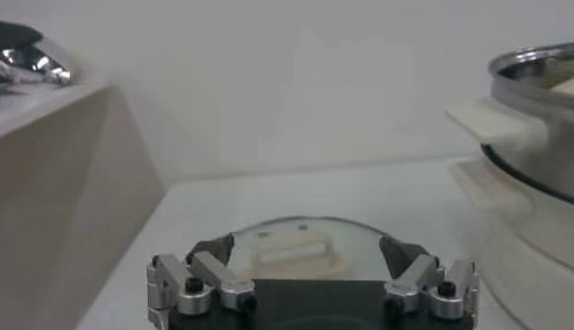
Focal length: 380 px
Range to point column 346, row 241? No need to be exact. Tell me briefly.
=> Maybe 49 centimeters.
Which one is closer up, point column 179, row 241 or point column 276, row 54? Answer in a sentence.
=> Point column 179, row 241 is closer to the camera.
What distance is point column 263, row 41 from the camera at? No need to be exact. Tell me briefly.
=> Around 60 centimeters.
From this vantage point, how far off is point column 337, row 202? No need to be exact. Answer in a sentence.
=> Its depth is about 58 centimeters.
